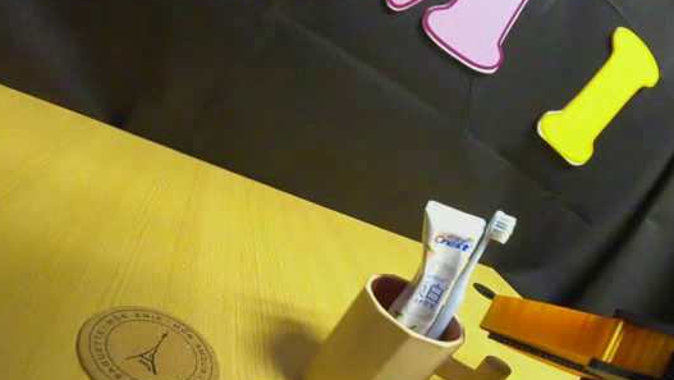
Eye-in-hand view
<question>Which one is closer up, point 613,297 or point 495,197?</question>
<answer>Point 495,197.</answer>
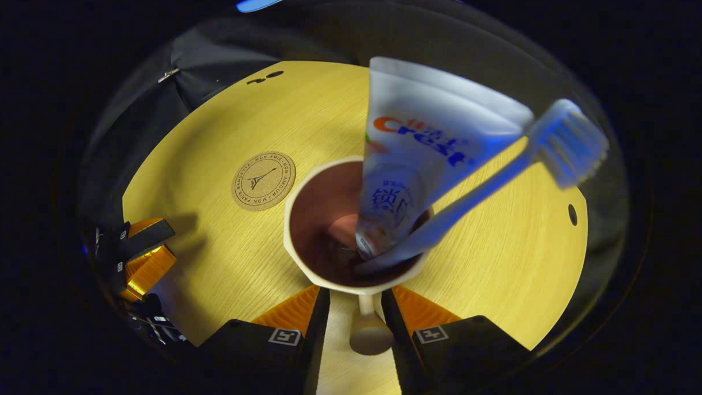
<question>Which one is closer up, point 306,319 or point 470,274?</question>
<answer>Point 306,319.</answer>
